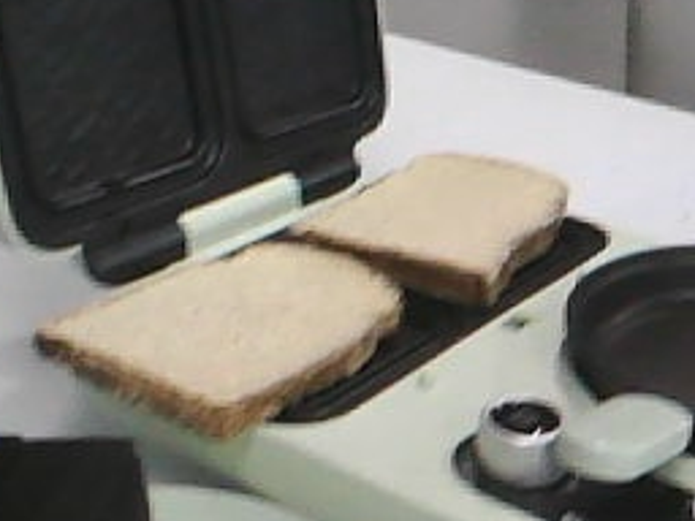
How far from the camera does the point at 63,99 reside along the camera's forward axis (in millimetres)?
594

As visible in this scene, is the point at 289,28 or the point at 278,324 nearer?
the point at 278,324

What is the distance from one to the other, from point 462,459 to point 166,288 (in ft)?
0.552

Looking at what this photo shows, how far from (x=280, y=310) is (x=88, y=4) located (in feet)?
0.526

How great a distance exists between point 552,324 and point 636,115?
0.475 meters

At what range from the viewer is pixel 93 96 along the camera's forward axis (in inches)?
23.80

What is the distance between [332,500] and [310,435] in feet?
0.082

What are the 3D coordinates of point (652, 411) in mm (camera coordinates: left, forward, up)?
(-105, 455, -52)

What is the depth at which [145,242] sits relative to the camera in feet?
2.064

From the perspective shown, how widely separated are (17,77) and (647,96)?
100.7 centimetres

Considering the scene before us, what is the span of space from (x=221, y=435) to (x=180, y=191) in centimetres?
18.1

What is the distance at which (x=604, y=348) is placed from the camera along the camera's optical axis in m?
0.566

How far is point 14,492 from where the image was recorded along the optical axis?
0.098 metres

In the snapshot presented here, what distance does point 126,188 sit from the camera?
0.623m

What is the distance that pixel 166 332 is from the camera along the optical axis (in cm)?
55.1

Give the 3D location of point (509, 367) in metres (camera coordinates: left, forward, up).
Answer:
(-0.067, 0.551, -0.044)

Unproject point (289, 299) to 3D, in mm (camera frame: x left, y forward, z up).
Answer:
(25, 583, -17)

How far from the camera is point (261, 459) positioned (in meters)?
0.512

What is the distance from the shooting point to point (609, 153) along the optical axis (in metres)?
0.945
